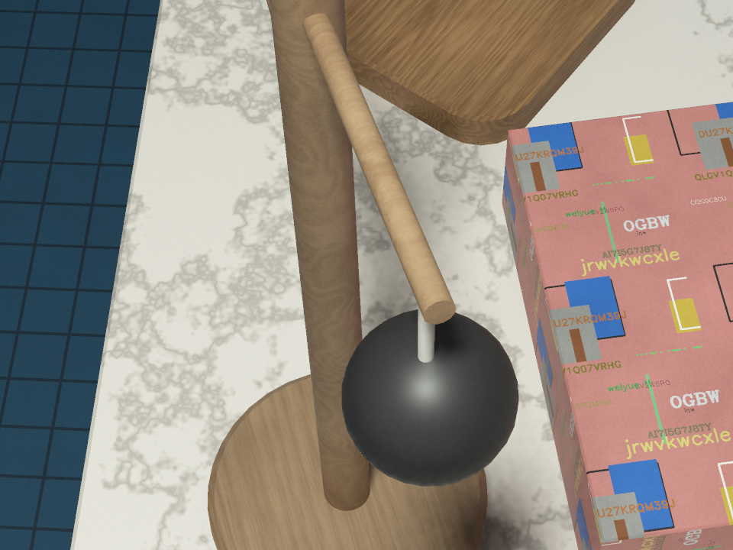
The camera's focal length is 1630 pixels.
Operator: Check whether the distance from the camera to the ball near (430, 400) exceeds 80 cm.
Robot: No
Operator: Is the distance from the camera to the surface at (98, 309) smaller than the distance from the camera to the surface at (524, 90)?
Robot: No
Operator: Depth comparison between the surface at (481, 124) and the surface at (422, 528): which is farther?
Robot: The surface at (481, 124)
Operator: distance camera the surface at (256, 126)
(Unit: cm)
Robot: 73.2 cm
